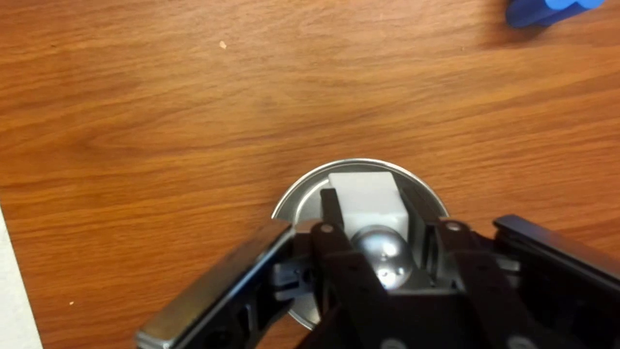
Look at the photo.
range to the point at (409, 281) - 13.6 cm
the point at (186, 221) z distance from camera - 27.5 cm
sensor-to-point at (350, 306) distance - 8.3 cm
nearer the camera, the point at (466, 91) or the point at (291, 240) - The point at (291, 240)
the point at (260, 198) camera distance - 27.2 cm
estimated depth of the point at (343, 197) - 15.7 cm
